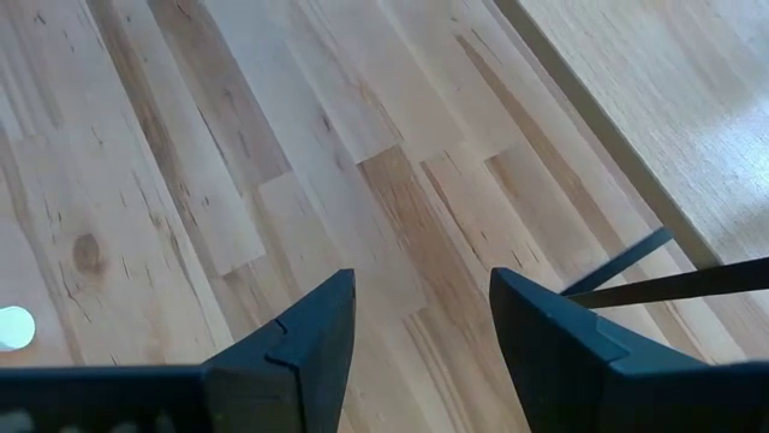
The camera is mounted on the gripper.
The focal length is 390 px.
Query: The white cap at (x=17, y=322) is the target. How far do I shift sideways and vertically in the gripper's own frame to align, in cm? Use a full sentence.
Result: Aligning the claw with the white cap at (x=17, y=322) in the end effector's frame takes 25.2 centimeters left and 9.3 centimeters down.
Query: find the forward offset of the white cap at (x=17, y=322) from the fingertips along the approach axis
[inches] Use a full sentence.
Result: The gripper's remaining advance to be level with the white cap at (x=17, y=322) is 4.4 inches.
